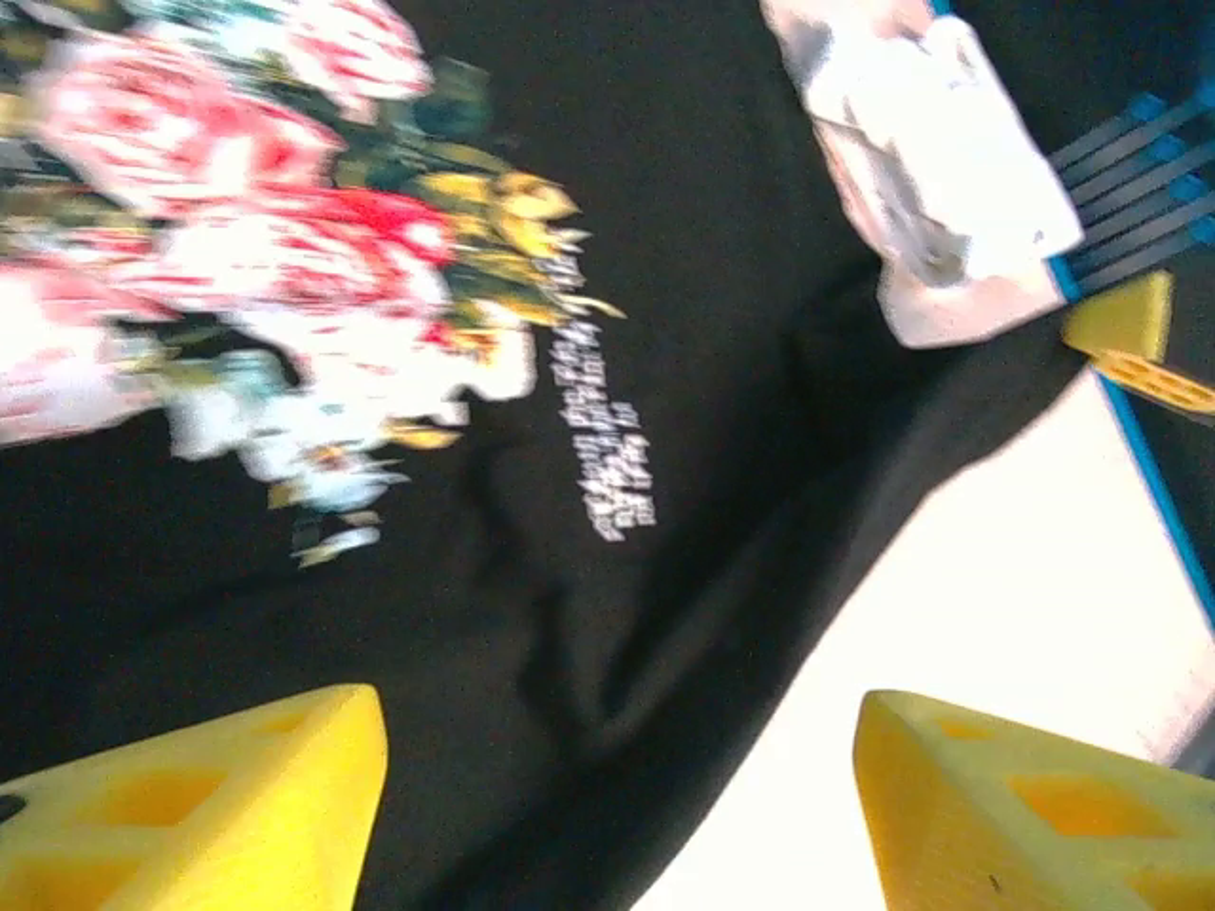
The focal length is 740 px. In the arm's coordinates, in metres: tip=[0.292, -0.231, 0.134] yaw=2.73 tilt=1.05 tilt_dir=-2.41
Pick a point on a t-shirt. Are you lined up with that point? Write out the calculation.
T-shirt: pixel (452, 365)
Spot straight below the gripper: (335, 756)
Gap right in the picture ≈ 0.018 m
Gap up in the picture ≈ 0.119 m
Picture right, in the arm's axes = (cos(yaw), sin(yaw)) = (cos(2.73), sin(2.73)) = (-0.916, 0.400)
Picture up, in the arm's axes = (-sin(yaw), cos(yaw)) = (-0.400, -0.916)
Move = gap right × picture right + gap up × picture up = 0.018 × (-0.916, 0.400) + 0.119 × (-0.400, -0.916) = (-0.064, -0.102) m
Goal = tip + move = (0.292, -0.231) + (-0.064, -0.102) = (0.228, -0.333) m
Distance to move = √((-0.064)² + (-0.102)²) = 0.120 m
Lined up (within 0.02 m)? 0.120 ≥ 0.02, so no
